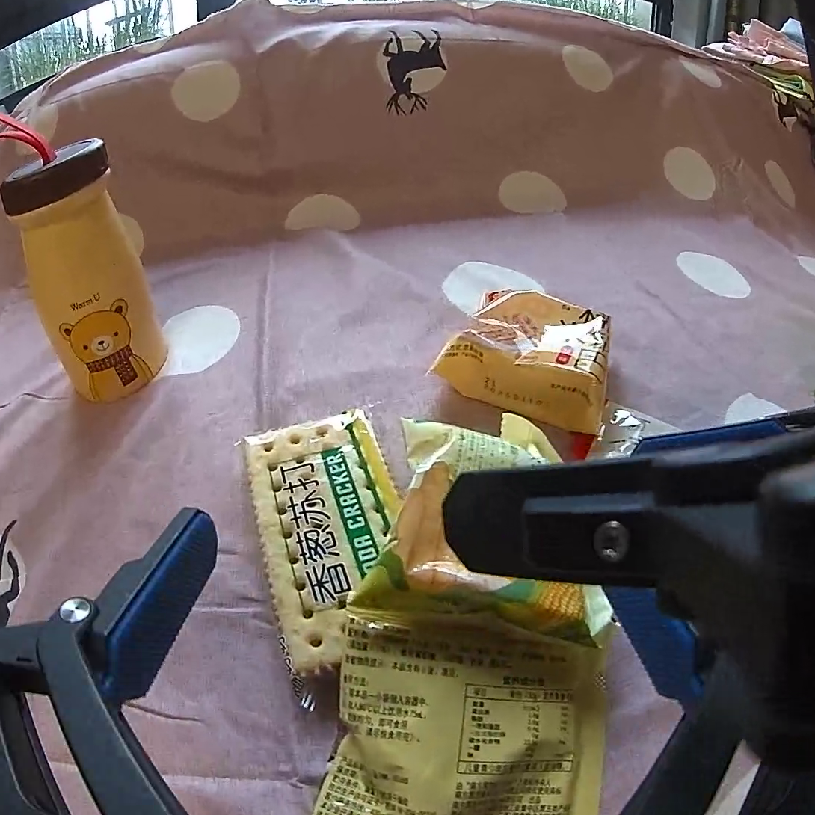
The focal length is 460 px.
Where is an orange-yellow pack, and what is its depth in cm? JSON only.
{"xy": [525, 359], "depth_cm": 19.6}
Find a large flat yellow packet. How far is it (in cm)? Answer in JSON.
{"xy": [457, 748], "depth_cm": 9.6}
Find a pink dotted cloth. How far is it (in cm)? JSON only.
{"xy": [330, 314], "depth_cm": 26.9}
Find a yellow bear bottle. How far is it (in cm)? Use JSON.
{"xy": [84, 284], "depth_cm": 18.2}
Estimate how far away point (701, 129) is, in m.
0.40
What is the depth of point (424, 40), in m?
0.36
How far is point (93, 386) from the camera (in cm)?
21.3
